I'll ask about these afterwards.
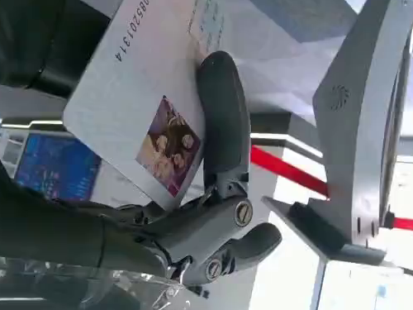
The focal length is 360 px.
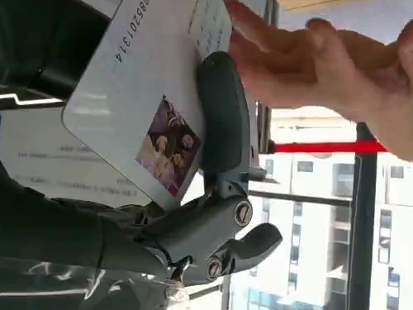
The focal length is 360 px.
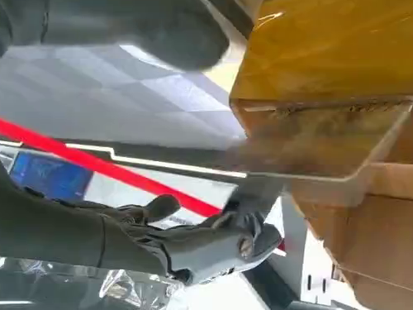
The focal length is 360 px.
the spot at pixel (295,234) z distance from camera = 1.2 metres
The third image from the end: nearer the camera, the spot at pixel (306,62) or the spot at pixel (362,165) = The spot at pixel (362,165)
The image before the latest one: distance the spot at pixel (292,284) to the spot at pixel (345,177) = 1.2 metres
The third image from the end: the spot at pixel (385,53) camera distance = 1.2 metres
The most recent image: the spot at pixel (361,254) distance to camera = 0.2 metres
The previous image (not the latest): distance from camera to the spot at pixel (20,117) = 4.7 metres
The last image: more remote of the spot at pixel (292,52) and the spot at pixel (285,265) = The spot at pixel (285,265)
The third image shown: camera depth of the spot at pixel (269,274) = 1.2 metres
